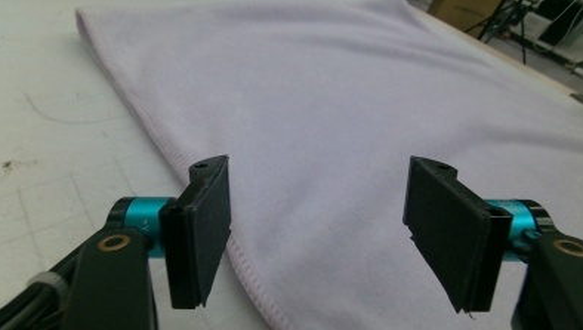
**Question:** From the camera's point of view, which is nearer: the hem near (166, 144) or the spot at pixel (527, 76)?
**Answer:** The hem near (166, 144)

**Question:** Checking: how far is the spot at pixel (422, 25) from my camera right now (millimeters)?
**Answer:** 426 mm

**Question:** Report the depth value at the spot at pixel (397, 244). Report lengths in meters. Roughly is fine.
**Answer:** 0.16 m

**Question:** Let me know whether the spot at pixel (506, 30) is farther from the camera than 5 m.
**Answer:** No

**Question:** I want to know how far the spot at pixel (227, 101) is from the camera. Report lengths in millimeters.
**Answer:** 214 mm

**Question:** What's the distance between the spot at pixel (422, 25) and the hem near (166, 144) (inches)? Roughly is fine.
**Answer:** 15 in

